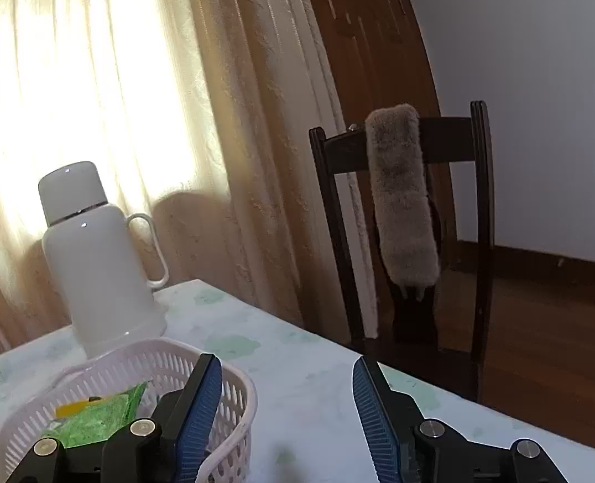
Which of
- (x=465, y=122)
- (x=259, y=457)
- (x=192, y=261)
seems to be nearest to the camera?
(x=259, y=457)

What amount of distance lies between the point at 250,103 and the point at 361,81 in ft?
2.26

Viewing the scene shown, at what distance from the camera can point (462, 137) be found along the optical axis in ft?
1.88

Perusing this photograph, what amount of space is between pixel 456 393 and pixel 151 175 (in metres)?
0.97

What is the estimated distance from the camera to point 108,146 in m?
0.81

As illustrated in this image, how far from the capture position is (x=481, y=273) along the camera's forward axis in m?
0.61

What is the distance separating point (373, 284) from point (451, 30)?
1643mm

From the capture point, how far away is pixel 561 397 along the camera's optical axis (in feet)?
2.89

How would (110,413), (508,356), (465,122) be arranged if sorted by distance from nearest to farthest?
1. (110,413)
2. (465,122)
3. (508,356)

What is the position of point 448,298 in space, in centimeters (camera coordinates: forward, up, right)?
(181.9, -31.2, 87.5)

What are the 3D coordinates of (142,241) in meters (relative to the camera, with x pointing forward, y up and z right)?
(0.888, 0.005, -0.434)

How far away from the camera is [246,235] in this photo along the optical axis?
3.660 feet

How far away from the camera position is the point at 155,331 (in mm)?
392

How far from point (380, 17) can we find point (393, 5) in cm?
20.9

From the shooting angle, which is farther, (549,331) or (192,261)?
(549,331)

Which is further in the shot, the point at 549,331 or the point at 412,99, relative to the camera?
the point at 412,99

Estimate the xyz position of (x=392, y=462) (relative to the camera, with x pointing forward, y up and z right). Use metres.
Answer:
(0.066, -0.052, 0.023)

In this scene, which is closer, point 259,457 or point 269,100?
point 259,457

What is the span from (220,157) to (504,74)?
5.477 feet

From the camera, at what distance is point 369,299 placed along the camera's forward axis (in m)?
1.39

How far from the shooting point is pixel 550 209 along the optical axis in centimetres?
155.6

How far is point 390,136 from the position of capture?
0.64 metres

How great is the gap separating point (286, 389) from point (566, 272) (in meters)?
2.03
